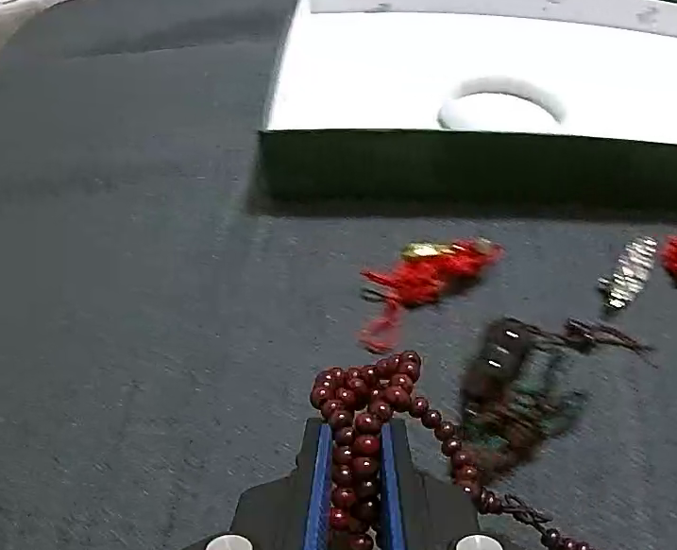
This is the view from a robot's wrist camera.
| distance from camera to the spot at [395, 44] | 0.338 m. |
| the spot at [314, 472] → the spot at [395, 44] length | 0.301 m. |
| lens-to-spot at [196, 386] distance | 0.183 m. |
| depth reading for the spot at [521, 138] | 0.210 m. |
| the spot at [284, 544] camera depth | 0.077 m. |
